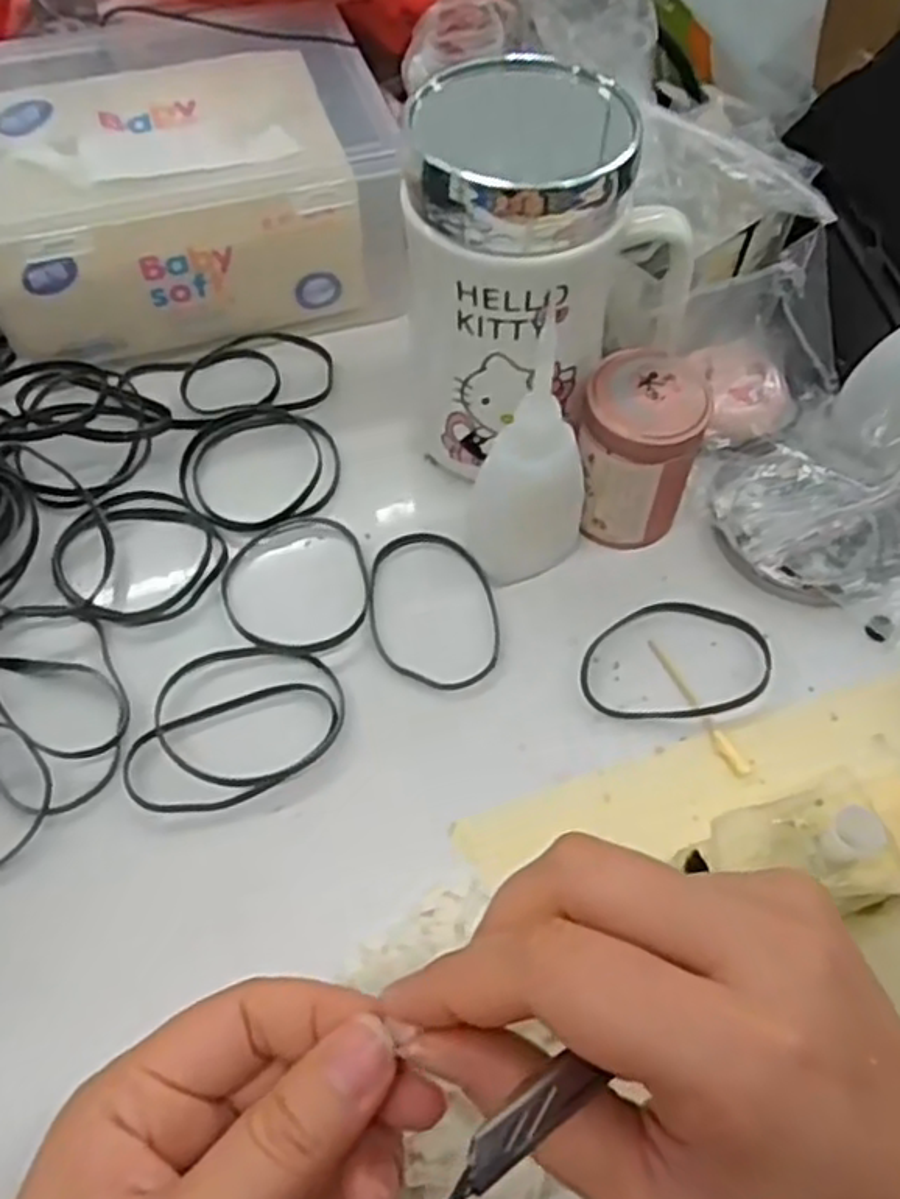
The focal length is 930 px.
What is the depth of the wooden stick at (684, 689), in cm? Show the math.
Edges: (648, 645), (748, 775)
Real size ≈ 5.9 cm
Size in the image = sqrt((748 - 648)^2 + (775 - 645)^2) = 164 px
Depth = focal length * real size / size in the image = 930 * 5.9 / 164 = 33.5 cm
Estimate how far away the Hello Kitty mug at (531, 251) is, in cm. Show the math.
Edges: (475, 59), (475, 478)
Real size ≈ 15.3 cm
Size in the image = 478 - 59 = 419 px
Depth = focal length * real size / size in the image = 930 * 15.3 / 419 = 34.0 cm
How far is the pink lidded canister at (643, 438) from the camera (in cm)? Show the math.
Edges: (662, 352), (606, 546)
Real size ≈ 7.7 cm
Size in the image = sqrt((662 - 606)^2 + (546 - 352)^2) = 202 px
Depth = focal length * real size / size in the image = 930 * 7.7 / 202 = 35.5 cm
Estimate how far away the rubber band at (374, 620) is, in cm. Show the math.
Edges: (435, 534), (435, 690)
Real size ≈ 5.9 cm
Size in the image = 690 - 534 = 156 px
Depth = focal length * real size / size in the image = 930 * 5.9 / 156 = 35.2 cm
